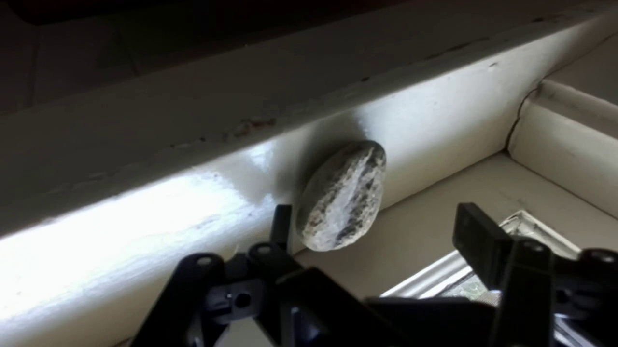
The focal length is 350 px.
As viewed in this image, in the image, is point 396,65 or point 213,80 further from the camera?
point 213,80

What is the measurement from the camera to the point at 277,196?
0.543ft

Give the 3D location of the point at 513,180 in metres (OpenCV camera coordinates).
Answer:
(0.134, 0.003, 0.235)

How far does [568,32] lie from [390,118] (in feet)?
0.419

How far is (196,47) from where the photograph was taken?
0.344 m

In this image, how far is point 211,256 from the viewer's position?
0.369ft

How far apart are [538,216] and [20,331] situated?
0.860 ft

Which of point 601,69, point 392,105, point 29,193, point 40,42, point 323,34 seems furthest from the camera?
point 40,42

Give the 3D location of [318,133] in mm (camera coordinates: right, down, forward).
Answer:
(3, -19, 154)

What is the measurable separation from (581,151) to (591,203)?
1.29 inches

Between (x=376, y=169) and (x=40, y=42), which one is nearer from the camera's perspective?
(x=376, y=169)

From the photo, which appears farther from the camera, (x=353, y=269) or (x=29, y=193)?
(x=353, y=269)

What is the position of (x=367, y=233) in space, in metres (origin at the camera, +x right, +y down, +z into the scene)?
(0.033, 0.035, 0.209)

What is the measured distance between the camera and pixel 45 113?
0.711 ft

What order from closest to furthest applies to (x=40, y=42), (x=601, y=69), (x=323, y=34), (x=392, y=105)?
1. (x=392, y=105)
2. (x=601, y=69)
3. (x=323, y=34)
4. (x=40, y=42)

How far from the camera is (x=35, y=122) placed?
0.206 metres

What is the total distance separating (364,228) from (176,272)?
87 mm

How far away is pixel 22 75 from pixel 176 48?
13.3 centimetres

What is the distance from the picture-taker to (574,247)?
0.196 meters

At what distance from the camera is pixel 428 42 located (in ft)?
0.684

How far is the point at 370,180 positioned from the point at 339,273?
2.59 inches

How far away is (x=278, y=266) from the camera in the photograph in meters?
0.109

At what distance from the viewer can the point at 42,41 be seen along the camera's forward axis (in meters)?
0.380
